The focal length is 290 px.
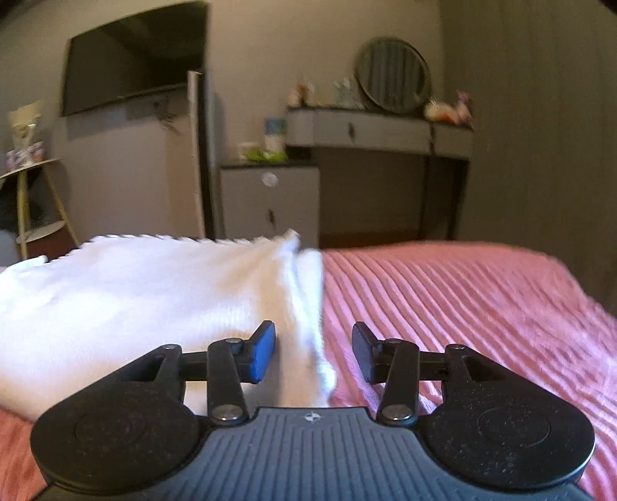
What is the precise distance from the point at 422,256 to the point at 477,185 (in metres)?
1.132

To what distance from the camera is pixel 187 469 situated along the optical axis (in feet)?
0.126

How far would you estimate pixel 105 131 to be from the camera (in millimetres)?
1232

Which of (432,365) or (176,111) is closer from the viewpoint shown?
(432,365)

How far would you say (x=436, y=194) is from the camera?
5.062 feet

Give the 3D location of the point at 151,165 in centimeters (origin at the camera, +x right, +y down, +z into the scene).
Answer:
(-91.8, -54.9, 138.5)

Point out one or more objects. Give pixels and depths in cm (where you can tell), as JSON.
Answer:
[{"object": "garment", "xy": [154, 293], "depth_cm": 21.0}, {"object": "wall TV", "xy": [135, 58], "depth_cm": 103.2}, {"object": "bedspread", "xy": [463, 308], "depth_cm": 21.6}, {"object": "round mirror", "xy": [393, 75]}]

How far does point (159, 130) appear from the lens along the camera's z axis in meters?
1.316

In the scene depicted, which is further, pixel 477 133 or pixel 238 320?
pixel 477 133

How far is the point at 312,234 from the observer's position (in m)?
1.217

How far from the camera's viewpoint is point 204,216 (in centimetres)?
127.9

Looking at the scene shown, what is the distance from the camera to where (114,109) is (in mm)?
1192

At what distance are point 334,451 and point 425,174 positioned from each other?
1762mm

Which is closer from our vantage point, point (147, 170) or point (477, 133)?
point (477, 133)

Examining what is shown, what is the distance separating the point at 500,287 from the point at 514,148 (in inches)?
40.61

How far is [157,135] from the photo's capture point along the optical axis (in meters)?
1.325

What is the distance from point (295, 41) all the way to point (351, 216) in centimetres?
104.7

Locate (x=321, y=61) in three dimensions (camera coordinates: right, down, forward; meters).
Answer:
(0.041, -1.029, 1.221)
